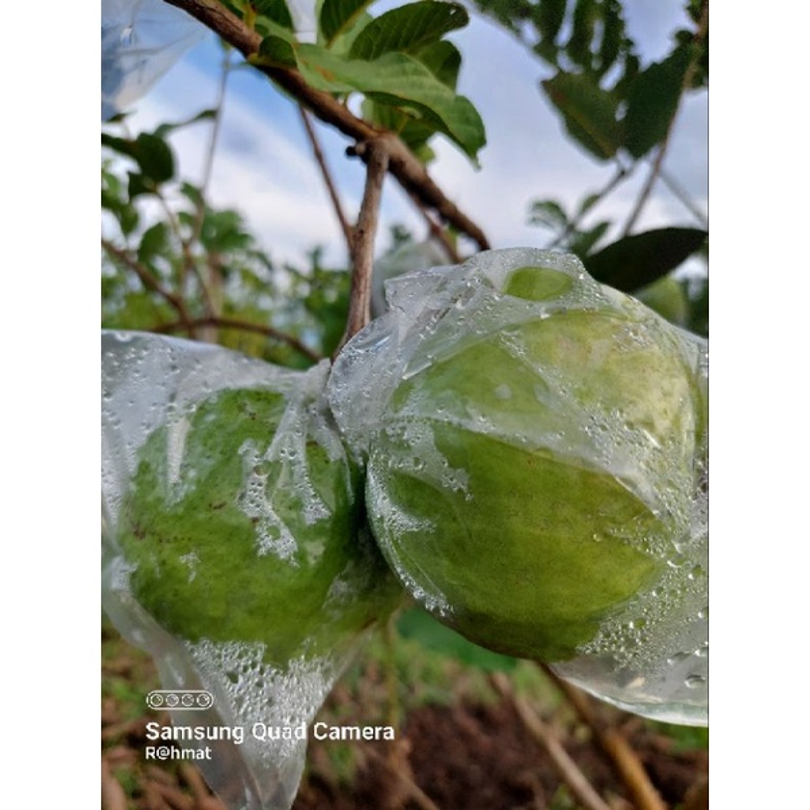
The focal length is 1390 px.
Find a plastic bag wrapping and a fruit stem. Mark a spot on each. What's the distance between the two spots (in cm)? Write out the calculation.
Plastic bag wrapping: pixel (543, 472), depth: about 35.0 cm
Fruit stem: pixel (367, 236), depth: about 41.8 cm
Offset in the image plane: about 8.2 cm
Depth offset = 41.8 - 35.0 = 6.8 cm
Distance = sqrt(offset in the image plane^2 + depth offset^2) = sqrt(8.2^2 + 6.8^2) = 10.7 cm
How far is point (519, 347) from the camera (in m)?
0.364
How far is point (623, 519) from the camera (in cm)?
35.4
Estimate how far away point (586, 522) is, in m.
0.350
